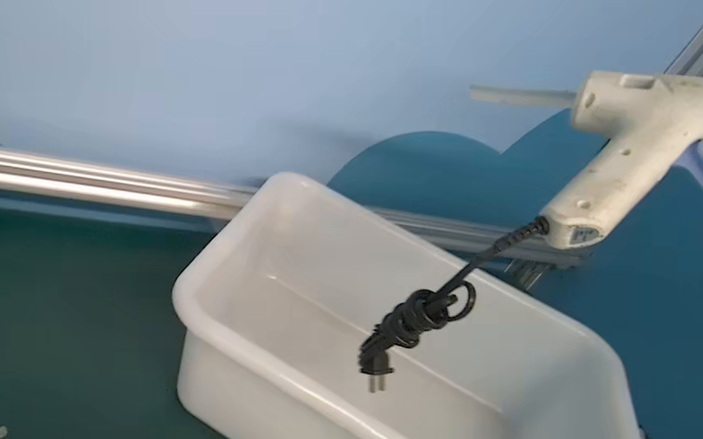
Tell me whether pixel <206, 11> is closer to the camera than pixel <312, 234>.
Yes
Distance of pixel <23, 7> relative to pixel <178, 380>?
348 millimetres
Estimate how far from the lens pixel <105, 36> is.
494 millimetres
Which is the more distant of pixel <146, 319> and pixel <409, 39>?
Pixel <409, 39>
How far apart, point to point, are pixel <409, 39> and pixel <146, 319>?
412 millimetres
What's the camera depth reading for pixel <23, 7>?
440 millimetres
